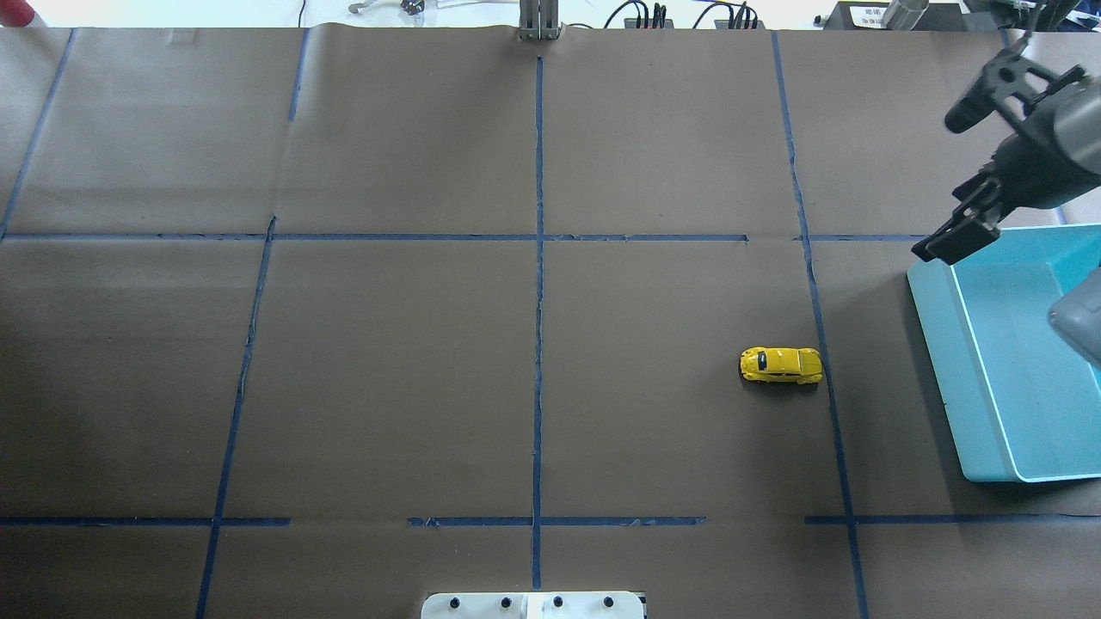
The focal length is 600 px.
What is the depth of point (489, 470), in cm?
78.1
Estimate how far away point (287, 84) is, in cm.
98.8
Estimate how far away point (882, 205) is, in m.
0.926
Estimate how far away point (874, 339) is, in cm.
84.8
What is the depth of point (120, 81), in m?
0.990
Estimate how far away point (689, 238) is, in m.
0.898
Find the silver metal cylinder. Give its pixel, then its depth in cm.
(899, 15), 107.7 cm
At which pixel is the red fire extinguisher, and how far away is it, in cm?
(13, 13), 114.1 cm
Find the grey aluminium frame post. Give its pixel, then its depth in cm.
(538, 20), 99.1 cm
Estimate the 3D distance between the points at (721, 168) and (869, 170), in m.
0.232
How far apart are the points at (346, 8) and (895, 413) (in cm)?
120.9
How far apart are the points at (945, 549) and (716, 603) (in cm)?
29.9
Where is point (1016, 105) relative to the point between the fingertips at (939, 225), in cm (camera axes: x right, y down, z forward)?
-3.9, -7.6, -15.7
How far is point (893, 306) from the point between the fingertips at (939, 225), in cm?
24.4
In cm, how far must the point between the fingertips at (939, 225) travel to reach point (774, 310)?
25.3
